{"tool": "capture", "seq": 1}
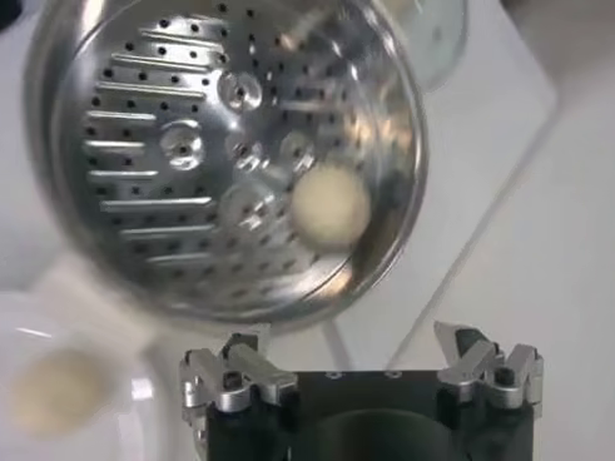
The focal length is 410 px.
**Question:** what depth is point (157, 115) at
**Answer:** 34.7cm

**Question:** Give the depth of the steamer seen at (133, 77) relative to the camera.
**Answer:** 34.2cm

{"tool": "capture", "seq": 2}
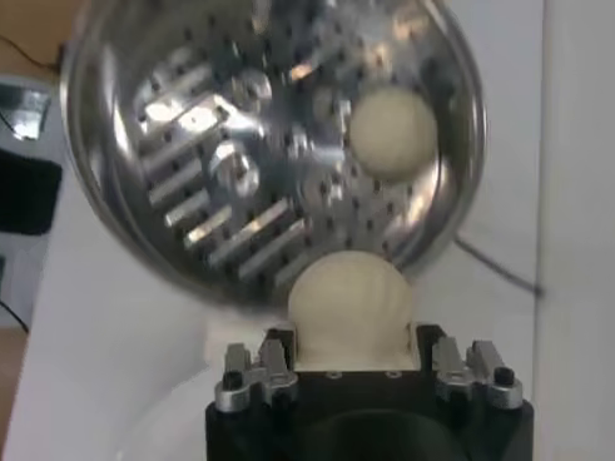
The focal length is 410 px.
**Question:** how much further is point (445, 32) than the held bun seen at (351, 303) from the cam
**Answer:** 11.5cm

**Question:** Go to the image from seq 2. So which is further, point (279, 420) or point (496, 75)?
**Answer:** point (496, 75)

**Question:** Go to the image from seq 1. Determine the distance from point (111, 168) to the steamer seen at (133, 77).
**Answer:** 7.6cm

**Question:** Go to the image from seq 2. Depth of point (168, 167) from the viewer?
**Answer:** 34.7cm

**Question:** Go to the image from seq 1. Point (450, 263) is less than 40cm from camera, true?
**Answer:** no

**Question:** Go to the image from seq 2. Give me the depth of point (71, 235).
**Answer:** 47.8cm

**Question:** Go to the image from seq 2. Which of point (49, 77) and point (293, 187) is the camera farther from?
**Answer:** point (49, 77)

